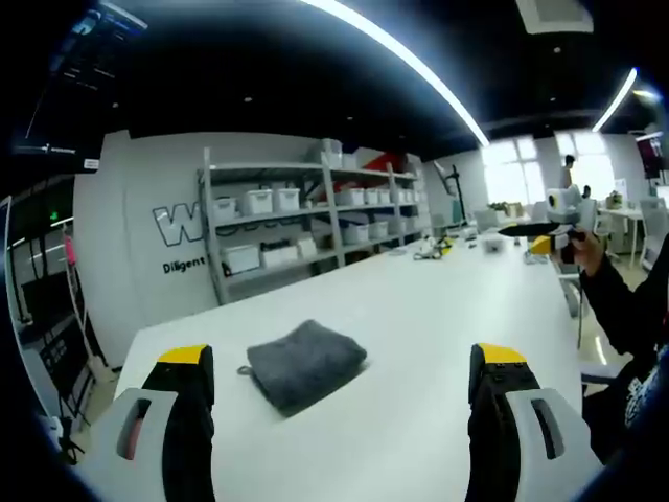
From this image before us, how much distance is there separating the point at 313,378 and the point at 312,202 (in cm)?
298.1

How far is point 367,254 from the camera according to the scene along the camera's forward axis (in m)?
3.809

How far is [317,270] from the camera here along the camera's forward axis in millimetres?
3310

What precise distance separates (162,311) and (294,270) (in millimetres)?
1864

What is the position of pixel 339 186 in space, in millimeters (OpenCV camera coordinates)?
(8, -1105, 3719)

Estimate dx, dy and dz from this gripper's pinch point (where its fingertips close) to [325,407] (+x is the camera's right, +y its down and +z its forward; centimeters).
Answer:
(-1.8, 19.1, 15.8)

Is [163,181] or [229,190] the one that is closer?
[163,181]

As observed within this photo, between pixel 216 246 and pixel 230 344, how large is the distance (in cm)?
154.6

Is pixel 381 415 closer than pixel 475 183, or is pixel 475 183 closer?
pixel 381 415

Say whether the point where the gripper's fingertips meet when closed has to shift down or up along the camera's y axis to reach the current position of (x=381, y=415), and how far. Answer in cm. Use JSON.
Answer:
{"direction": "down", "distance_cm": 18.1}

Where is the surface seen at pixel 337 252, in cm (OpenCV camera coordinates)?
(-2.1, 1.8, 280.7)

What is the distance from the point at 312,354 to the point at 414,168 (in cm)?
522.9

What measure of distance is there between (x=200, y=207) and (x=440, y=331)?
267.8 centimetres

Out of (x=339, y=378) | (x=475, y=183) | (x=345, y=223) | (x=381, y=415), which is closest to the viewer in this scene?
(x=381, y=415)

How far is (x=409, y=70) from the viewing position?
2.170 m

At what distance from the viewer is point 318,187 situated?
3380 mm

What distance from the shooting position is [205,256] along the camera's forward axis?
226.7 centimetres

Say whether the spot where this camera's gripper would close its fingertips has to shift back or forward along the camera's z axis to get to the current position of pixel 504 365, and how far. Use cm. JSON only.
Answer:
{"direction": "back", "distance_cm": 5.4}

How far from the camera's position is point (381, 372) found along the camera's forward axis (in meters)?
0.351

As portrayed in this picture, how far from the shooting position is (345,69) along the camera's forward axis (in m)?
2.082

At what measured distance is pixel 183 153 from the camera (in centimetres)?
205.0

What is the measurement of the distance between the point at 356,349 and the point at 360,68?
9.892ft

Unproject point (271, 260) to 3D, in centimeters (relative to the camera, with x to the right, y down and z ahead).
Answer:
(-77.3, 11.2, 247.3)

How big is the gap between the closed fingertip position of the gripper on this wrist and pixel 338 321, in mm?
511

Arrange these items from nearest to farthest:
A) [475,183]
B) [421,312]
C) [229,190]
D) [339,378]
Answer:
[339,378] → [421,312] → [229,190] → [475,183]

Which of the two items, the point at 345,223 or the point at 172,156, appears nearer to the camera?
the point at 172,156

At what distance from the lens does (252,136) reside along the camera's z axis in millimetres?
2726
